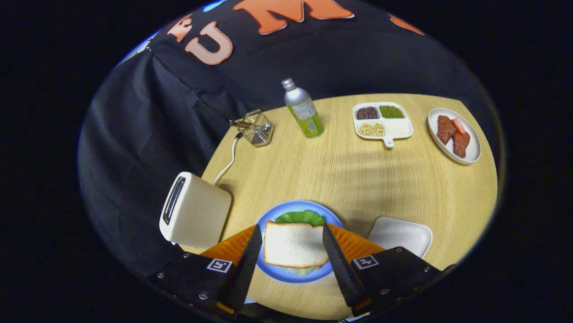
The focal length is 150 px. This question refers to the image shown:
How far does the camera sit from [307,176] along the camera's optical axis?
33.6cm

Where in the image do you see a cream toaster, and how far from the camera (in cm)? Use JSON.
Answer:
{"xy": [194, 211], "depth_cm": 28.2}

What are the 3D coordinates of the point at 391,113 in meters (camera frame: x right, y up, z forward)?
(0.275, 0.169, 0.306)

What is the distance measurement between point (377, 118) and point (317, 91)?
12.11 inches

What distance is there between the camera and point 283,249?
222mm

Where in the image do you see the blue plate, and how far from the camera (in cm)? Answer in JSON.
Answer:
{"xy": [274, 270], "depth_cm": 21.4}

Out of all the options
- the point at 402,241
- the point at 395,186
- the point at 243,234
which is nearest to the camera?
the point at 243,234

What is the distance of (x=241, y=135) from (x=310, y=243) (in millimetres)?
558

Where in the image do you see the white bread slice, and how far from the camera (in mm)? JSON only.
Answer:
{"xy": [295, 244], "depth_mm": 218}

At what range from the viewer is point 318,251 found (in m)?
0.200

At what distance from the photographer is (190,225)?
0.262 m

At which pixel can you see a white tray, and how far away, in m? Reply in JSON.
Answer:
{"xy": [399, 233], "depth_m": 0.163}

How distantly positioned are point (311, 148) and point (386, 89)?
1.258 feet

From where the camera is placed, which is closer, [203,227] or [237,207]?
[203,227]

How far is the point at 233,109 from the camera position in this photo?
2.860ft

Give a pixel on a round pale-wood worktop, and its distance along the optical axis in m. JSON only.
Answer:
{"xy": [358, 175], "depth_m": 0.276}

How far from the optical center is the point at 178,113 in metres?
0.685

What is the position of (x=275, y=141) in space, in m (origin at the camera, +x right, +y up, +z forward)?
(-0.048, 0.095, 0.472)

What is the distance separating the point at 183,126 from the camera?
749mm

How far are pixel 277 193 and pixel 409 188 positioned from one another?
288 mm

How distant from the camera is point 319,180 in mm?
316

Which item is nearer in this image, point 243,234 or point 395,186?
point 243,234
